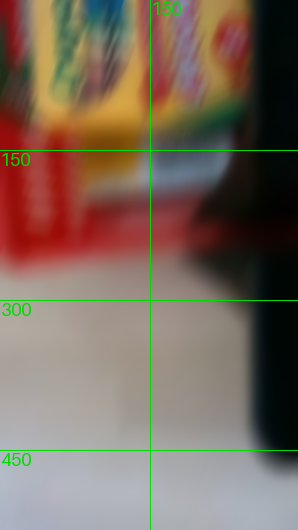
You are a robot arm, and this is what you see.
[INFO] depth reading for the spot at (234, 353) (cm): 13
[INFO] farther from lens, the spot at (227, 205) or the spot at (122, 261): spot at (122, 261)
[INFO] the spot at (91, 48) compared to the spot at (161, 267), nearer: spot at (91, 48)
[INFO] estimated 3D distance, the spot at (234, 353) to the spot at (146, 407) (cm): 5
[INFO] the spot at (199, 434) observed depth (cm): 13
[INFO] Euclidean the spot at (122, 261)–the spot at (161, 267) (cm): 2
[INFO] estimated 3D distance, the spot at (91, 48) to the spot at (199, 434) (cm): 17
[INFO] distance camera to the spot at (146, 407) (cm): 14
